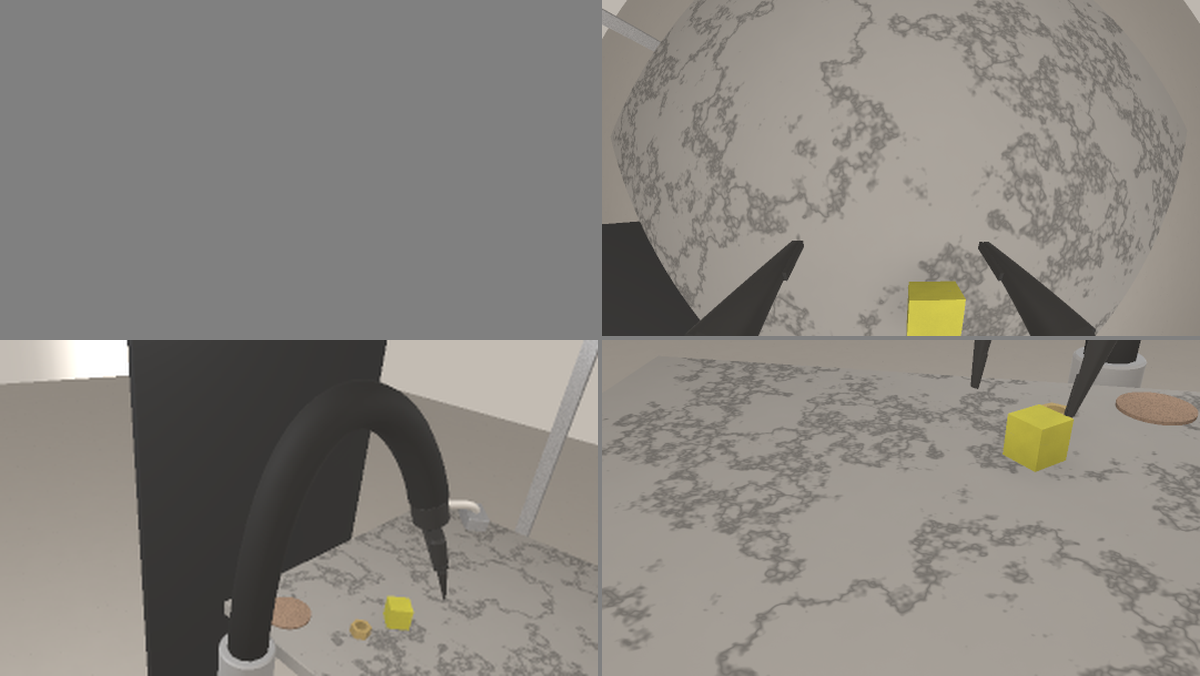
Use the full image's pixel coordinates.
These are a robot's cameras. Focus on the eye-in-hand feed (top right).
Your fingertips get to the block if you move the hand 1.3 inches to the right, 2.6 inches down and 0.5 inches forward.
